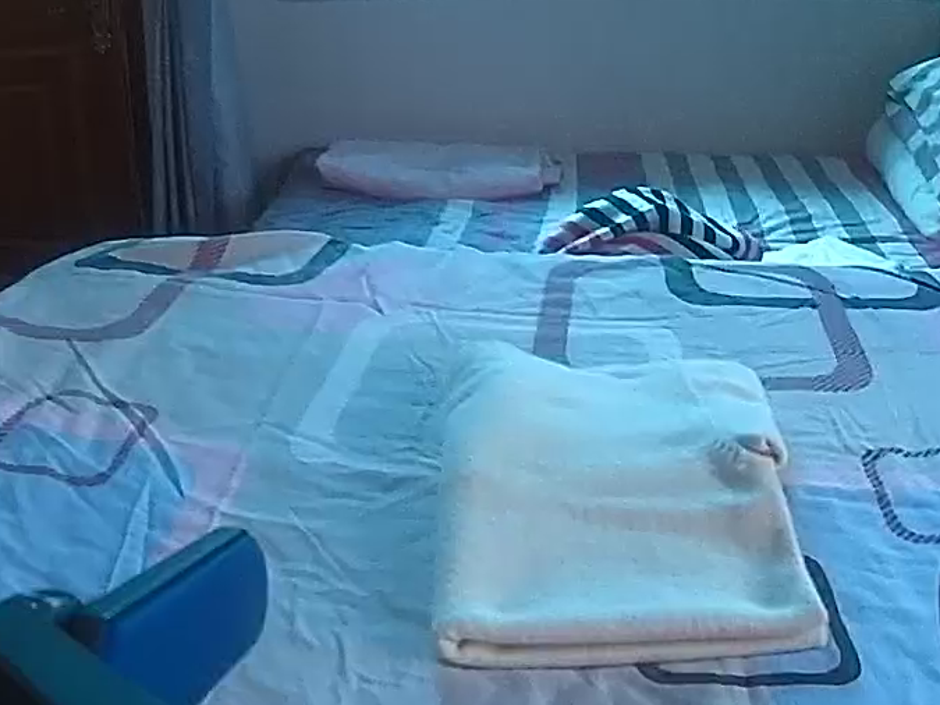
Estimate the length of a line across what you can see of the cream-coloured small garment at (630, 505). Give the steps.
Actual span ≈ 18.2 cm
Endpoints: (439, 505), (790, 505)
Span in the image = 790 - 439 = 351 px
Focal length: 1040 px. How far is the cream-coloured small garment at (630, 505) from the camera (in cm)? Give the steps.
Distance from the camera = focal length × actual span / span in the image = 1040 × 18.2 / 351 = 53.9 cm
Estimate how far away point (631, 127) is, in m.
2.432
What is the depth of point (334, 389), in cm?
70.3
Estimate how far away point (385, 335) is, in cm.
79.5
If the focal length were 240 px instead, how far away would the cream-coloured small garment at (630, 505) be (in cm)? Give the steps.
Distance from the camera = focal length × actual span / span in the image = 240 × 18.2 / 351 = 12.4 cm
